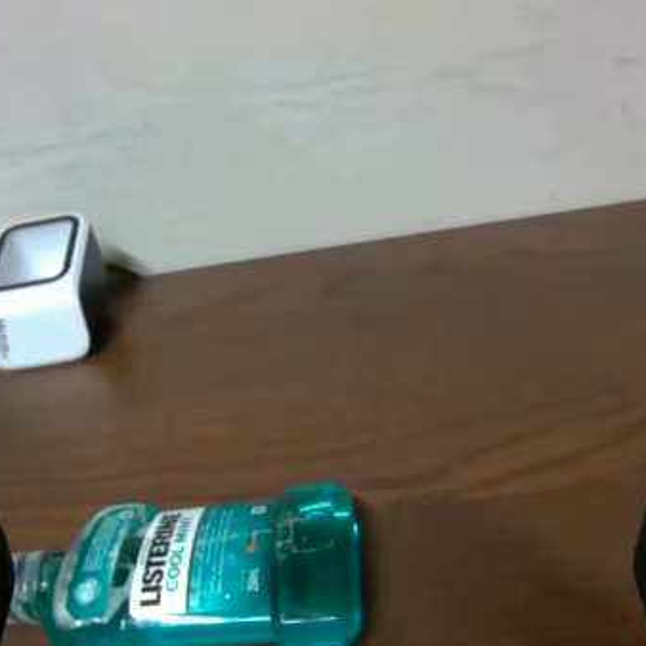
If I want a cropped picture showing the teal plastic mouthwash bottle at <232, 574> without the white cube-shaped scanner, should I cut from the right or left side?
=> left
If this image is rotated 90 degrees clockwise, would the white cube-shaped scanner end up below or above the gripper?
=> above
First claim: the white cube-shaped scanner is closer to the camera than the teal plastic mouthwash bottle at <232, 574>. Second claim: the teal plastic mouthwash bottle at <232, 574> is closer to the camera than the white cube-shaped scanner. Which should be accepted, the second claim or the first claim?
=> the second claim
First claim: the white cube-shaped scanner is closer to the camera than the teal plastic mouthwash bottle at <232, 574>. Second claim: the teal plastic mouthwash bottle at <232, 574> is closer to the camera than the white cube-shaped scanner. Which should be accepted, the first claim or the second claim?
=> the second claim
